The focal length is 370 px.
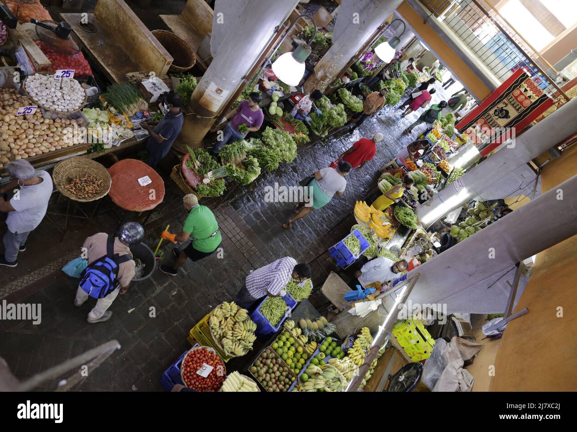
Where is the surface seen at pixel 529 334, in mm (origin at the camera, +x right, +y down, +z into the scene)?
(3154, 1548, 4814)

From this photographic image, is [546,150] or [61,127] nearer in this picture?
[61,127]

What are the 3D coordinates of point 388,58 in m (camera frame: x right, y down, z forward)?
(2.86, -4.51, 10.57)

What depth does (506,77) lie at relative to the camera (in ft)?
37.7

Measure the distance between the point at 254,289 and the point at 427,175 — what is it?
8.98 metres

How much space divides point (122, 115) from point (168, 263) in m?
3.05

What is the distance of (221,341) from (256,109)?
201 inches

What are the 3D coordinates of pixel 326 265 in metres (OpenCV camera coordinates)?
(0.93, 1.22, 9.12)

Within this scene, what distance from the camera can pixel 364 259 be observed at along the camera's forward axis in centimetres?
937

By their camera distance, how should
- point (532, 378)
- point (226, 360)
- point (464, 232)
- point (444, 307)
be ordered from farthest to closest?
1. point (464, 232)
2. point (444, 307)
3. point (226, 360)
4. point (532, 378)

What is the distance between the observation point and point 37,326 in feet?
17.2

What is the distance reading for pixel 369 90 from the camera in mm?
14631

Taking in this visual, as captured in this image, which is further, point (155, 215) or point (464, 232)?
point (464, 232)

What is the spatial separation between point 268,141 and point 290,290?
3.97 m

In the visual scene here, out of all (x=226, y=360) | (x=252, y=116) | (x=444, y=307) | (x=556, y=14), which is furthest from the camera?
(x=556, y=14)

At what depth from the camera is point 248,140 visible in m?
9.14

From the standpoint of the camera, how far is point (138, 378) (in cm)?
554

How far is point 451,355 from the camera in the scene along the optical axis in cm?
638

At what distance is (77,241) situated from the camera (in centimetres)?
629

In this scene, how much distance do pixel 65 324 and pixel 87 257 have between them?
1353mm

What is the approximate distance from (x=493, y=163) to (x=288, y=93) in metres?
6.35

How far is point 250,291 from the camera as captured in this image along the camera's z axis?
623 centimetres

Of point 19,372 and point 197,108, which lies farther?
point 197,108
